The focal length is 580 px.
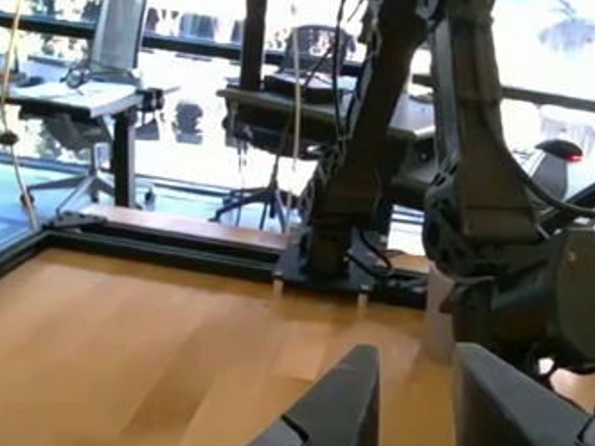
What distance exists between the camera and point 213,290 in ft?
2.372

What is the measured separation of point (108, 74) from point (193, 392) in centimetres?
229.5

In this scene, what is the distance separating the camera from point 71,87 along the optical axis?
7.330 ft

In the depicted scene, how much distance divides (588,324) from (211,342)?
400 mm

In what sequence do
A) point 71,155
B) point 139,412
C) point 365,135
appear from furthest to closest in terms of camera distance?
point 71,155 → point 365,135 → point 139,412

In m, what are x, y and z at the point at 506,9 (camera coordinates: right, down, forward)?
(1.180, -1.196, 3.276)

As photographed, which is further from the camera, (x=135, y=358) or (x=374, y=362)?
(x=135, y=358)

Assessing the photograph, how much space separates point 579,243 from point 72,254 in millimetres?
646

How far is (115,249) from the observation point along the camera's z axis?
78.5 cm

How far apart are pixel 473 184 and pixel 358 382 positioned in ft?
1.116

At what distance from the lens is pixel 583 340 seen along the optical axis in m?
0.303

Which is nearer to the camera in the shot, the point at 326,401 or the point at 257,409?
the point at 326,401

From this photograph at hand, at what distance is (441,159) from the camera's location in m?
0.425

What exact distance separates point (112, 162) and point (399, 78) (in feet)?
6.806

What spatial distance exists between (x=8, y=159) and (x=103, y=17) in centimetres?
109.8

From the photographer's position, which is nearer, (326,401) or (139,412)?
(326,401)

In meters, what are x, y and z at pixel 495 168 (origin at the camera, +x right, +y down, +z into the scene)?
(0.142, -0.039, 0.410)

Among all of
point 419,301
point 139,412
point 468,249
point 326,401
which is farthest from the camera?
point 419,301

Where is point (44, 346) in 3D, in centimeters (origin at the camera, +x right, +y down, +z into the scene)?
(-24.4, 12.0, 57.6)

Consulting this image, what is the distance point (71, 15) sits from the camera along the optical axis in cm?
342.5

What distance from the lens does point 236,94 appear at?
1.281 meters

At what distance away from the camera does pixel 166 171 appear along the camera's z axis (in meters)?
3.635

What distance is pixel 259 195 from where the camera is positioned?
11.350 ft
